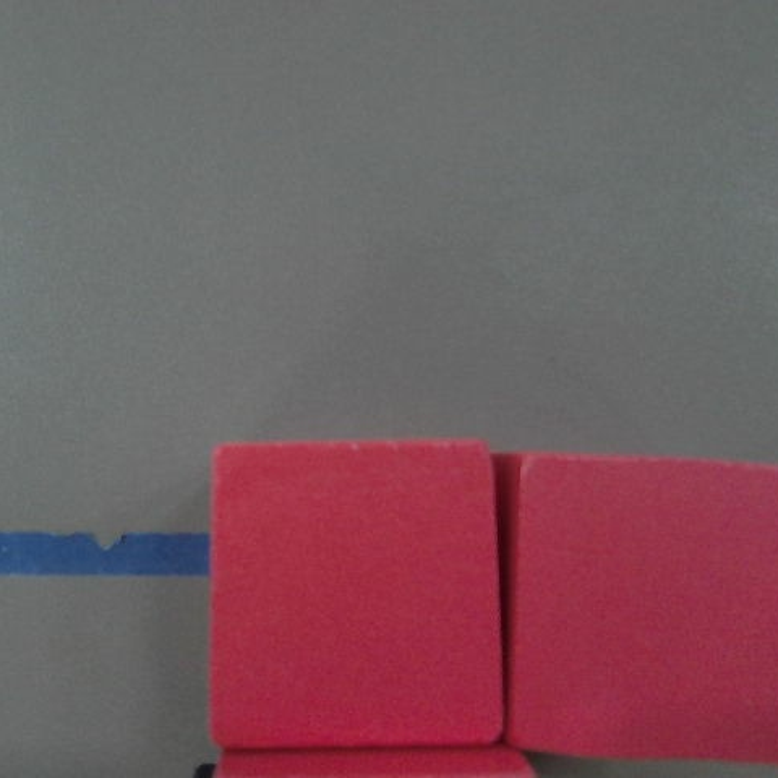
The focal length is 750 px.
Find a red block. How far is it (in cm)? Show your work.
Pixel: (357, 574)
Edge pixels: (352, 443), (357, 745)
Apparent size = √((357 - 352)² + (745 - 443)²) = 302 px
Physical size ≈ 5.1 cm
Depth = focal length × physical size / apparent size = 750 × 5.1 / 302 = 12.7 cm
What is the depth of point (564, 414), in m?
0.181
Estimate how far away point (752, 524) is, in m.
0.129
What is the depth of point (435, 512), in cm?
13.1
